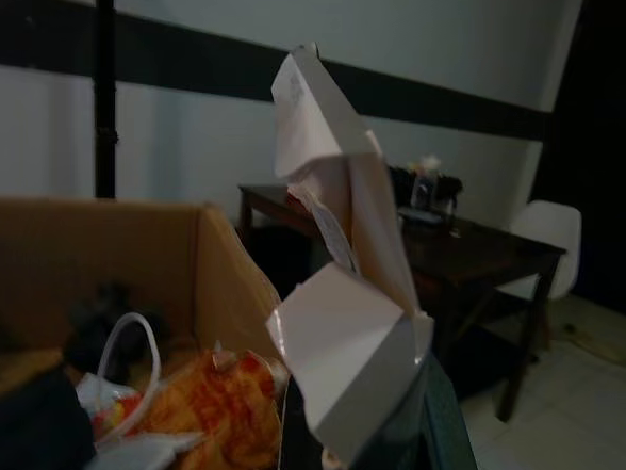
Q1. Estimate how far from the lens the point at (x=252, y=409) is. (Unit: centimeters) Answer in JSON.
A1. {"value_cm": 24.5}

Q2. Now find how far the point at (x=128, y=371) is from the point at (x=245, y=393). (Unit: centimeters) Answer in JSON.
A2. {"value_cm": 25.9}

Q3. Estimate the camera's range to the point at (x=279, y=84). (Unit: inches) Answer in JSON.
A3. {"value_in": 3.5}

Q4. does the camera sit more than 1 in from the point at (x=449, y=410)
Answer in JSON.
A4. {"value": true}

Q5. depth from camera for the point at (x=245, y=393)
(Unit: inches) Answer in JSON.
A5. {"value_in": 9.9}

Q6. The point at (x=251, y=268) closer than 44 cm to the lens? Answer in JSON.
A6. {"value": true}

